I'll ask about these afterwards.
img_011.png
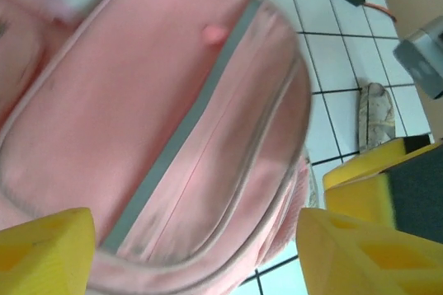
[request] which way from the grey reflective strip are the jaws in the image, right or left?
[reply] right
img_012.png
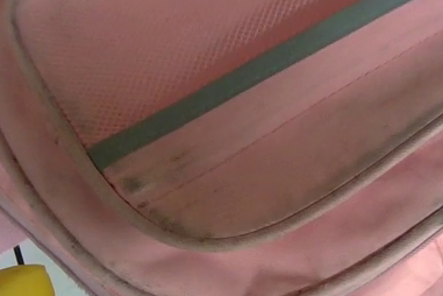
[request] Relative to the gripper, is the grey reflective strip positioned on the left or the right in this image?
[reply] right
